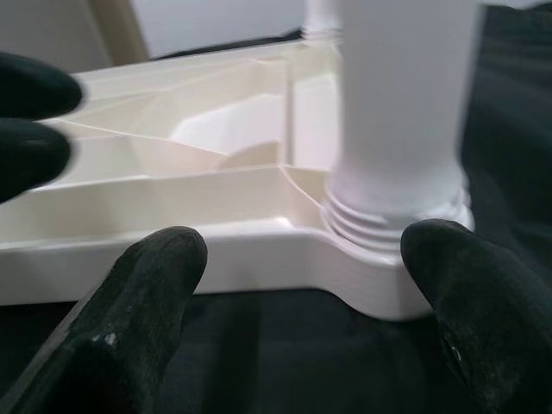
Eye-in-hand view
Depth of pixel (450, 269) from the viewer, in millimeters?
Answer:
78
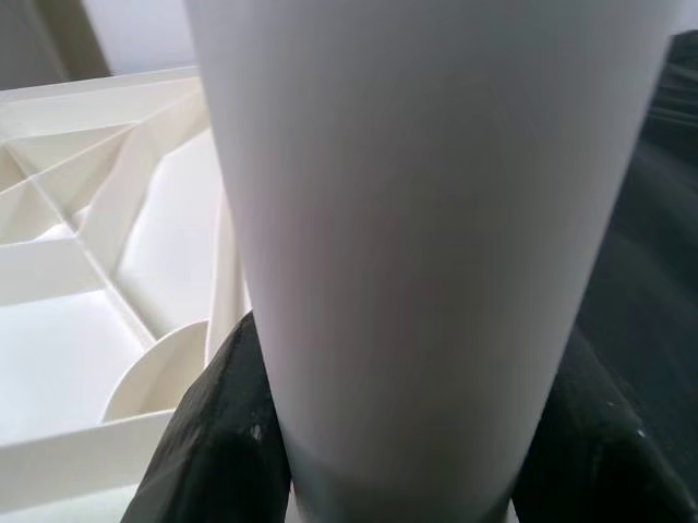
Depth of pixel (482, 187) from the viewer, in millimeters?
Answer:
47
